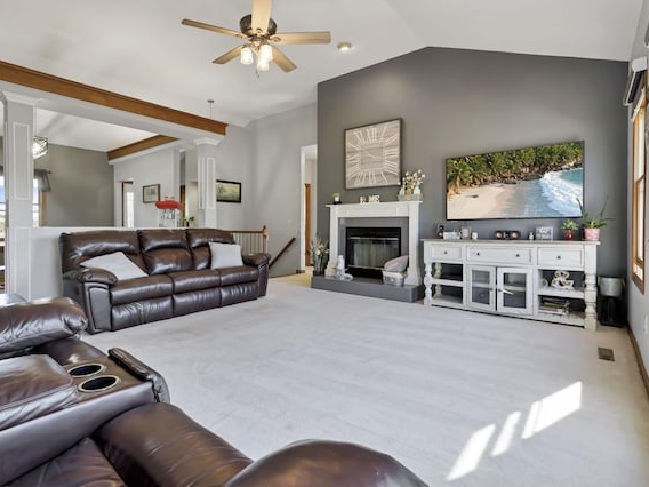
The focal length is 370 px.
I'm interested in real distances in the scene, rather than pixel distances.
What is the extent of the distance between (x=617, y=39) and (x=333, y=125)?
13.0 ft

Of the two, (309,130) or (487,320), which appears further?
(309,130)

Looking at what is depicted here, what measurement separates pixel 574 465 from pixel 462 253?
10.1ft

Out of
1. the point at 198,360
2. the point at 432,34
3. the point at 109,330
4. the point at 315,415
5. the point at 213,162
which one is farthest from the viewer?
the point at 213,162

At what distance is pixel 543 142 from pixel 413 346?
10.1 ft

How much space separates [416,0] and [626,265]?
3545 millimetres

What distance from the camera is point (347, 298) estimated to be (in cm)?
517

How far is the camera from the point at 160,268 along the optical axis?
14.7 ft

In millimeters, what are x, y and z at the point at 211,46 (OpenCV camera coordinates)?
(-1493, -2608, 4873)

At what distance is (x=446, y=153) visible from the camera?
5.22 metres

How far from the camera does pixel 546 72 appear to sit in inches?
174

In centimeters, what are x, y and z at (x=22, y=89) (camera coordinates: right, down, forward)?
(-373, -189, 447)

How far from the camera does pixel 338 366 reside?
266cm

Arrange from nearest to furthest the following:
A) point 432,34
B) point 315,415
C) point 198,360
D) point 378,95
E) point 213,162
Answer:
point 315,415 < point 198,360 < point 432,34 < point 378,95 < point 213,162

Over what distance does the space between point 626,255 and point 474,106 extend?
2.47m

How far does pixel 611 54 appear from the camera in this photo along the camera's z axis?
3593 millimetres

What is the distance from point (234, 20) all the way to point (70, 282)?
11.4ft

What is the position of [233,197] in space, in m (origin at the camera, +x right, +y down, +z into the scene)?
(-2.03, -1.03, 8.23)

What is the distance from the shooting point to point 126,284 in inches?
146

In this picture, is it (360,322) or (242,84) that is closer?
(360,322)

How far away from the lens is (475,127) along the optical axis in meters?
4.97

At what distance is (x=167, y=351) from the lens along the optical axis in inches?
117

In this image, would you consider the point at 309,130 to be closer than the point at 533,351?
No
